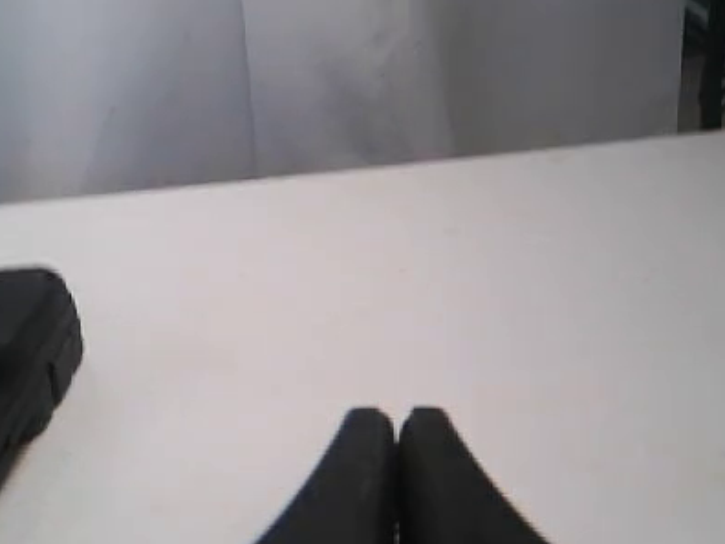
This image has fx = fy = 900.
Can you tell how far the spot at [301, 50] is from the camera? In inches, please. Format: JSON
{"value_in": 31.4}

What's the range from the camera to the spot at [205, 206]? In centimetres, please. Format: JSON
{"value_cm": 66.7}

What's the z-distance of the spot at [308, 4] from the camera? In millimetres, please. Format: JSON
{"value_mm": 779}

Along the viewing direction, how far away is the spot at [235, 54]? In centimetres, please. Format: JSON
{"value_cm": 80.6}

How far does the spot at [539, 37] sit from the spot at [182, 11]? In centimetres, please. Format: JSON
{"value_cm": 32.7}

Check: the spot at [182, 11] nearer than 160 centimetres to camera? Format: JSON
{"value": true}

